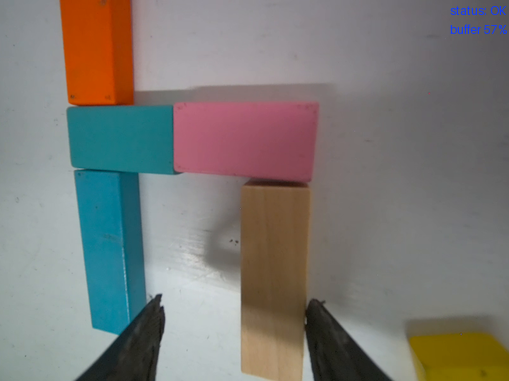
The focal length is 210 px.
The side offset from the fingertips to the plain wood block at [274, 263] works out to 0.015 meters to the right.
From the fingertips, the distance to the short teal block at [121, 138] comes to 0.092 meters.
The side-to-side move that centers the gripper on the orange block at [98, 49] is 0.064 meters to the left.
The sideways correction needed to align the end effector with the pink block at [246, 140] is 0.002 meters to the right.
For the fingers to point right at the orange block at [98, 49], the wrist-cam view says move up.
